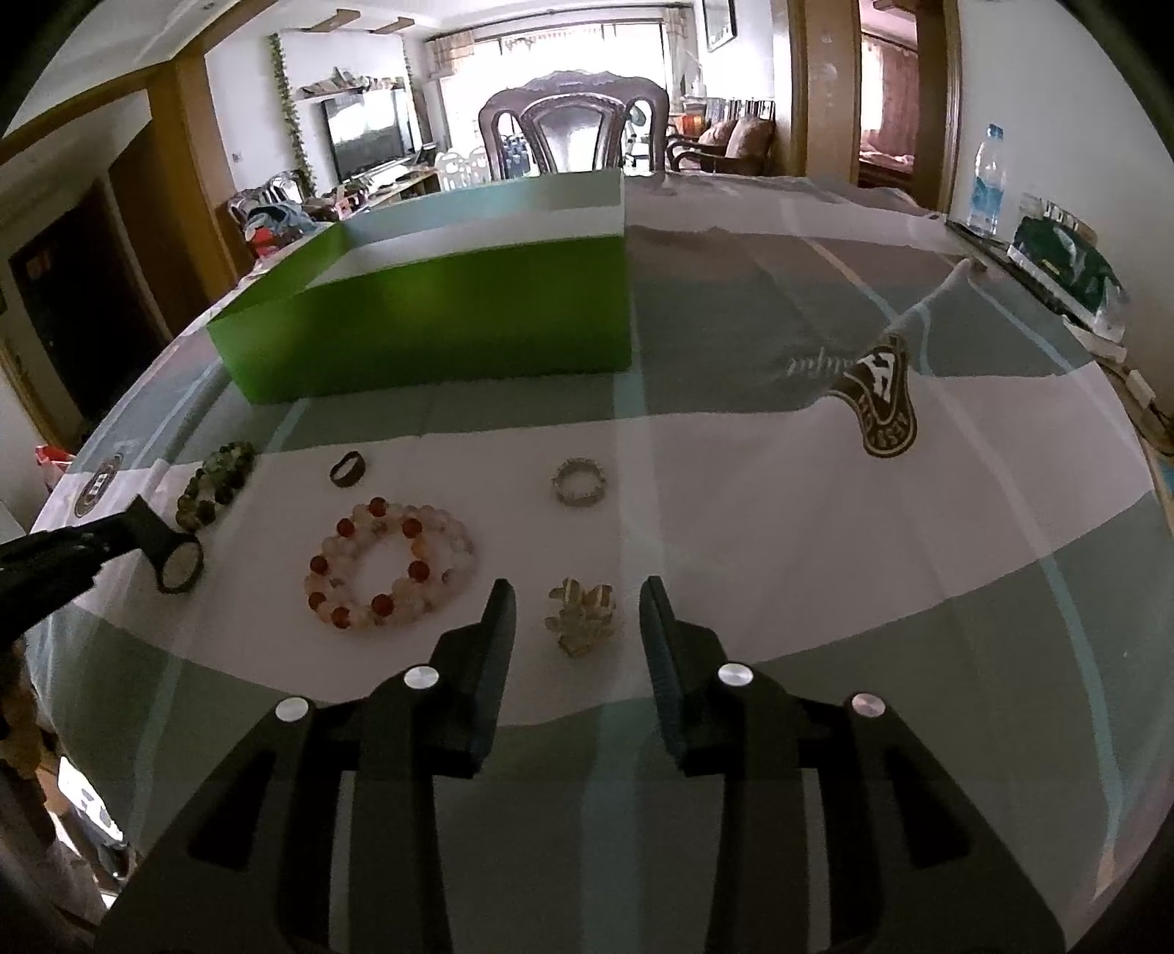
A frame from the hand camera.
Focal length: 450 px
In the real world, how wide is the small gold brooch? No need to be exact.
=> 2 centimeters.
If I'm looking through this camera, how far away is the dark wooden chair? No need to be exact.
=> 82 centimeters.
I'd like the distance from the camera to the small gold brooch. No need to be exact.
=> 14 centimeters.
